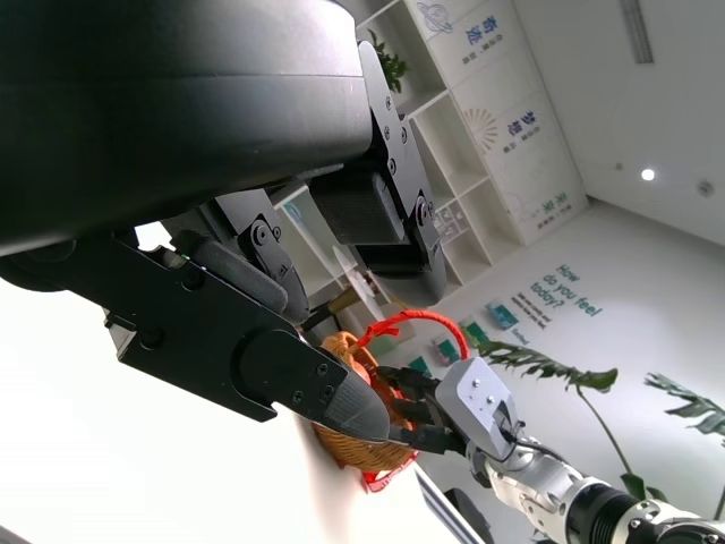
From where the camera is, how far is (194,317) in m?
0.092

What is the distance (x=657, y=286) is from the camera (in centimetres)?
299.9

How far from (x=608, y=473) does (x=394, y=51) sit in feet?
10.520

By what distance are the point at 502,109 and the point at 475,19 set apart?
0.689 m

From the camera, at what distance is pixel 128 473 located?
0.259 m

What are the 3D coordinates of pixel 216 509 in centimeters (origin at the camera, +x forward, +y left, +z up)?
(30.6, 10.4, -16.3)

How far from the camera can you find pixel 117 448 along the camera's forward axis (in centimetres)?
26.2

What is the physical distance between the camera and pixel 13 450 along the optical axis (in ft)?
0.683

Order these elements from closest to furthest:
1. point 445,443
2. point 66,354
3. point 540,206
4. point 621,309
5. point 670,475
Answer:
point 66,354, point 445,443, point 670,475, point 621,309, point 540,206

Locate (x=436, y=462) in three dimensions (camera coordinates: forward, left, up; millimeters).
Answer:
(2946, -448, -1259)

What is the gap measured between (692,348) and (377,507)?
2.740 m

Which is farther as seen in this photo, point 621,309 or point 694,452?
point 621,309

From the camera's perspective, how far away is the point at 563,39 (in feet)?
9.945

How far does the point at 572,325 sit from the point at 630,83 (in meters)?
1.615

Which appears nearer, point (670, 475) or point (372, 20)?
point (670, 475)

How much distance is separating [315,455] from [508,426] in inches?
8.77

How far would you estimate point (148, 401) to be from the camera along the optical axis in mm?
311

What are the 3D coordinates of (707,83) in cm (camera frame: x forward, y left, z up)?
(231.8, -176.7, 98.6)

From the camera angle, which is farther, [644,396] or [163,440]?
[644,396]

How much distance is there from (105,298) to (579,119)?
3902 mm

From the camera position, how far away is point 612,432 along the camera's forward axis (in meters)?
2.490

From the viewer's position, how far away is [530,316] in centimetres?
344.2

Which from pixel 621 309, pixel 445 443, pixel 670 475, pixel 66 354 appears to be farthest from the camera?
pixel 621 309
